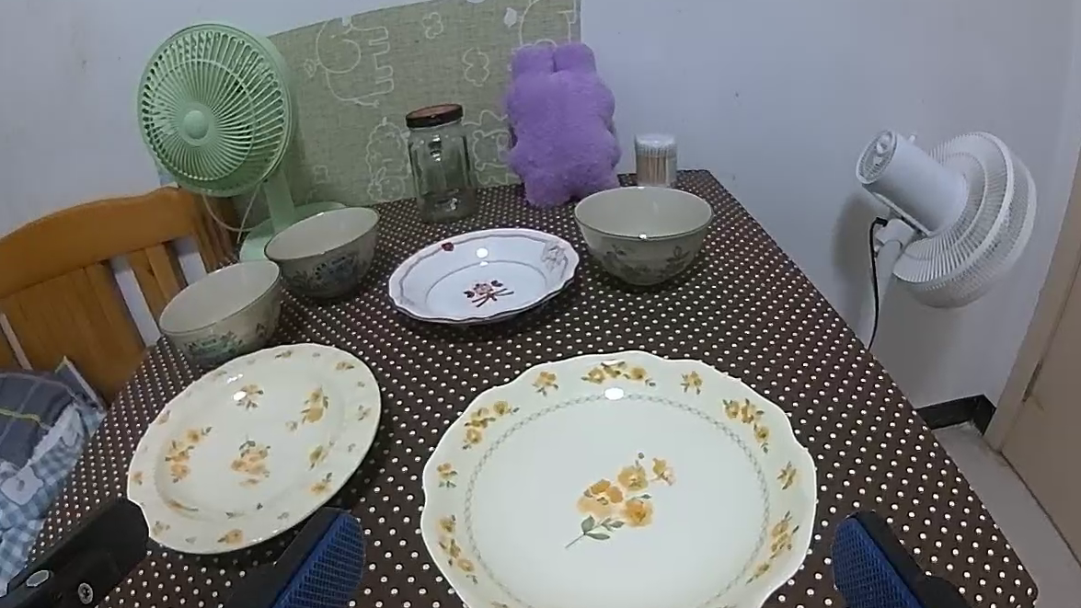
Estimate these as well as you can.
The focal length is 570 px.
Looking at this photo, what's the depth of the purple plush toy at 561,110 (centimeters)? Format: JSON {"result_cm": 64.9}
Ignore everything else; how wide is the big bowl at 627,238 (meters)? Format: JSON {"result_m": 0.102}
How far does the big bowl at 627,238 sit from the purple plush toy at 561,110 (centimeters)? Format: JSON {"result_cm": 29.1}
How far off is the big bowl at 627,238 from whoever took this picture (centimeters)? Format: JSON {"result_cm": 45.1}
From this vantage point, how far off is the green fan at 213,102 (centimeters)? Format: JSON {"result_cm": 45.5}
